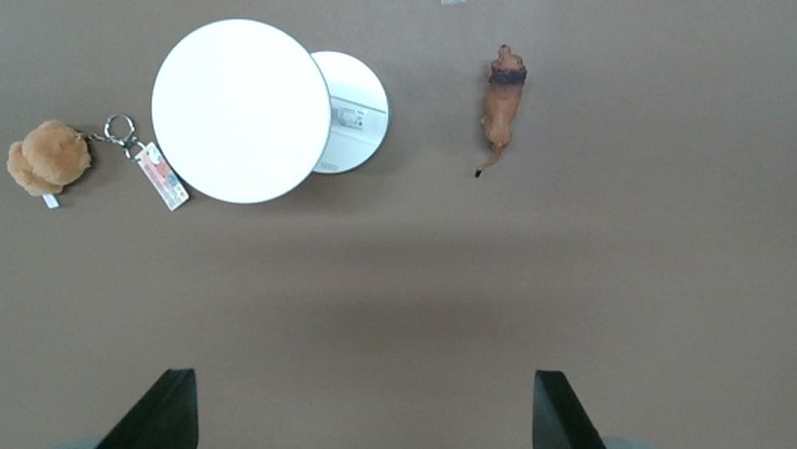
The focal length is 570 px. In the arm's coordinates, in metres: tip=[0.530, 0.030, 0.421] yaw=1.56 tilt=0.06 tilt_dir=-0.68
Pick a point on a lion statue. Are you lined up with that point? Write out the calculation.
Lion statue: pixel (502, 108)
Spot straight below the gripper: (409, 170)
Error right in the picture ≈ 0.089 m
Error up in the picture ≈ 0.064 m
Picture right, in the arm's axes = (cos(yaw), sin(yaw)) = (cos(1.56), sin(1.56)) = (0.011, 1.000)
Picture up, in the arm's axes = (-sin(yaw), cos(yaw)) = (-1.000, 0.011)
Move = error right * picture right + error up * picture up = 0.089 * (0.011, 1.000) + 0.064 * (-1.000, 0.011) = (-0.063, 0.090) m
Goal = tip + move = (0.530, 0.030) + (-0.063, 0.090) = (0.467, 0.120) m
Length of the move = sqrt((-0.063)^2 + 0.090^2) = 0.110 m
Lined up (within 0.02 m)? 0.110 >= 0.02, so no
